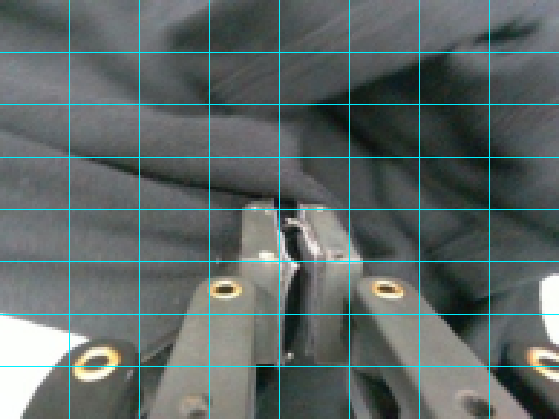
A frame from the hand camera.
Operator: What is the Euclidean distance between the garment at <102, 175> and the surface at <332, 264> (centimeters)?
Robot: 6.4 cm
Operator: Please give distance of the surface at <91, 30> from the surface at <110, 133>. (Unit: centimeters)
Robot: 4.7 cm
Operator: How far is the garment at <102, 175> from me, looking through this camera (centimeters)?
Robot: 9.7 cm
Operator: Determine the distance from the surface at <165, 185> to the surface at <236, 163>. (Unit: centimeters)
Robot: 2.0 cm
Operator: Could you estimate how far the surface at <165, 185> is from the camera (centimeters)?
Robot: 10.0 cm
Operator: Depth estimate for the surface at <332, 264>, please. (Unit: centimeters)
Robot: 7.5 cm
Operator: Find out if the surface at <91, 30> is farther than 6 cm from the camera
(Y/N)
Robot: Y
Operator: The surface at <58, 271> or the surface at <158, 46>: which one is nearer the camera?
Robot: the surface at <58, 271>
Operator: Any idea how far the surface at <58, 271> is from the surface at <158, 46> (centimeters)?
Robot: 10.6 cm
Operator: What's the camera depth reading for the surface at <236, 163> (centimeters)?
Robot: 10.0 cm
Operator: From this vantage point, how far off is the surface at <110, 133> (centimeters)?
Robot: 9.8 cm
